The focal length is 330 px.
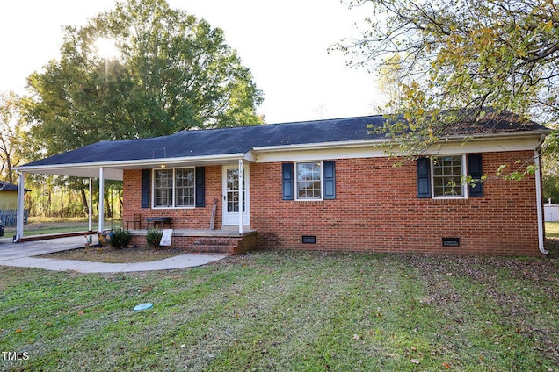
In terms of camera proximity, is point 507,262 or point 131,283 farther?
point 507,262

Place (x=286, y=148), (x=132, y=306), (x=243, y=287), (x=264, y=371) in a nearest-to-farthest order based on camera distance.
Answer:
(x=264, y=371) < (x=132, y=306) < (x=243, y=287) < (x=286, y=148)

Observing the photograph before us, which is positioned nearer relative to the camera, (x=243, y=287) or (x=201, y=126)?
(x=243, y=287)

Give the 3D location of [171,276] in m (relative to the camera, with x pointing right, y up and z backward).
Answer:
(-2.04, -1.72, -6.19)

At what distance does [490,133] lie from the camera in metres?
7.77

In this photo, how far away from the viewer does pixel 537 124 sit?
25.4ft

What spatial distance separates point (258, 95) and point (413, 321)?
998 inches

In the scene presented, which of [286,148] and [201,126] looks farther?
[201,126]

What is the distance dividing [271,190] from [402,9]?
571 cm

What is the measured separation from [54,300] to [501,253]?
929cm

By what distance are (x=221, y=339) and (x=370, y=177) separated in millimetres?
6705

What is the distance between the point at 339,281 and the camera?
568 cm

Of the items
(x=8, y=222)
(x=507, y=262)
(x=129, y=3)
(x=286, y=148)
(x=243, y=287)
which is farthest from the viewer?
(x=129, y=3)

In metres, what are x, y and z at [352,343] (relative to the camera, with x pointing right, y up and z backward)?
(0.70, -1.53, -3.19)

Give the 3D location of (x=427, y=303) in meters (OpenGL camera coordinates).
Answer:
(2.00, -1.58, -4.42)

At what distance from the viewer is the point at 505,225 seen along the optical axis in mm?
8064

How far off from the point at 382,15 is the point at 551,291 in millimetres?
5344

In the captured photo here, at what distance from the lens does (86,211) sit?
30188mm

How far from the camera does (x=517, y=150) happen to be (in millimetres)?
8047

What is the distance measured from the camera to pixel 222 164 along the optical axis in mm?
10382

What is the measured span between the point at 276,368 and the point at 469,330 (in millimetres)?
2196

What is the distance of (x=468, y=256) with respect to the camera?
8011mm

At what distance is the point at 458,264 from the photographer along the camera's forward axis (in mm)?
7073
